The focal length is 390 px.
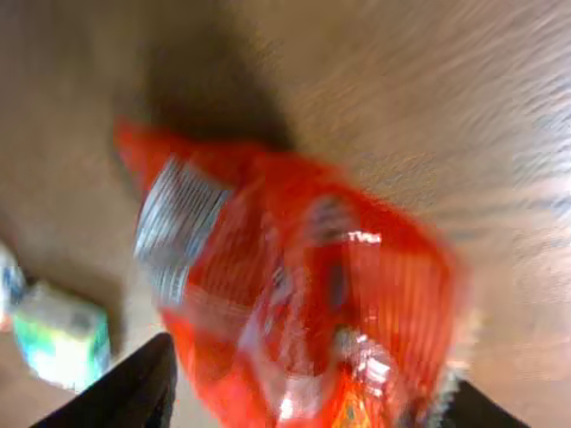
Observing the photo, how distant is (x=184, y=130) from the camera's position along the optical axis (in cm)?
16.2

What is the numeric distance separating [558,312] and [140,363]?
0.172m

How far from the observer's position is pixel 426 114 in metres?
0.134

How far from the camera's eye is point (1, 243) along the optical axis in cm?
24.4

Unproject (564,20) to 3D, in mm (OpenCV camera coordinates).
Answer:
(79, -55, 110)

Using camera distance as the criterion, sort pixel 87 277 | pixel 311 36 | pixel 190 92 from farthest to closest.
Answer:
pixel 87 277, pixel 190 92, pixel 311 36

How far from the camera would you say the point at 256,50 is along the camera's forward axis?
0.136m

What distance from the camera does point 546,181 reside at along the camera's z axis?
0.446 feet

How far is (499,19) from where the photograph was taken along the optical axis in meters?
0.113

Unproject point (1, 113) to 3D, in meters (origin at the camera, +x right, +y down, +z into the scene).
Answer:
(-0.137, -0.048, 0.182)

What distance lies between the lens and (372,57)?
12.8 centimetres

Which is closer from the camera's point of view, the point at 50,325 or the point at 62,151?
the point at 62,151

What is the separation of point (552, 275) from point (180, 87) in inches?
6.60

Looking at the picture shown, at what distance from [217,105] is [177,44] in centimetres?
2.6

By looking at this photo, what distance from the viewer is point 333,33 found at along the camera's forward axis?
0.416 ft

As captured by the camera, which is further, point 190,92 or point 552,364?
point 552,364

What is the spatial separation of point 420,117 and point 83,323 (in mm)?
240

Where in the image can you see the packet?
(296, 296)
